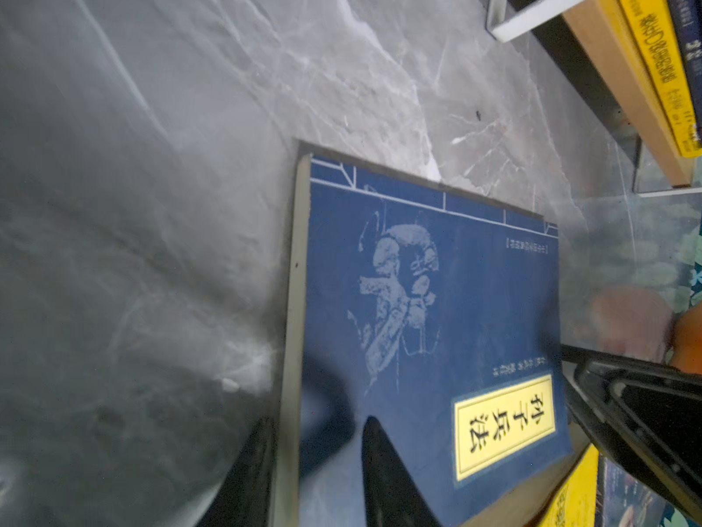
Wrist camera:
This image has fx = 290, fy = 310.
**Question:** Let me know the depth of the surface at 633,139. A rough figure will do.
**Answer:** 0.32 m

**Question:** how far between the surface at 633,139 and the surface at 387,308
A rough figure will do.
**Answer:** 0.35 m

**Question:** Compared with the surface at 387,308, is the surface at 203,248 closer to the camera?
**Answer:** yes

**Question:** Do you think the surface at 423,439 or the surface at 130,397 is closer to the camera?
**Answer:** the surface at 130,397

